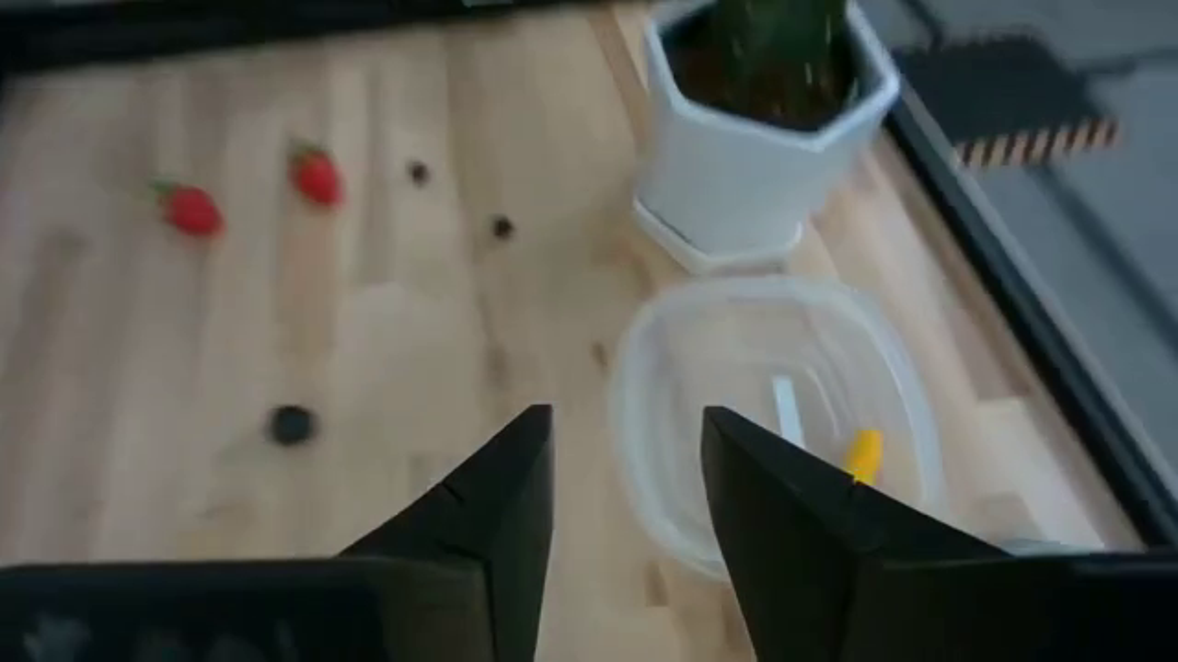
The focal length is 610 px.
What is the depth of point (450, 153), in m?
0.48
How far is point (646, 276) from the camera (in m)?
0.43
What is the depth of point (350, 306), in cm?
41.2
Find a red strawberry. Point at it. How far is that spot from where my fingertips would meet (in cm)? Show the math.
Where the fingertips would meet: pixel (642, 433), depth ≈ 10.9 cm
Red strawberry: pixel (317, 182), depth ≈ 44.2 cm
Ahead = object depth - fingertip depth = 44.2 - 10.9 = 33.3 cm
Right of the fingertips ≈ -20.7 cm
Down from the fingertips ≈ -12.7 cm
Distance = √(ahead² + right² + down²) = √(33.3² + (-20.7)² + (-12.7)²) = 41.2 cm
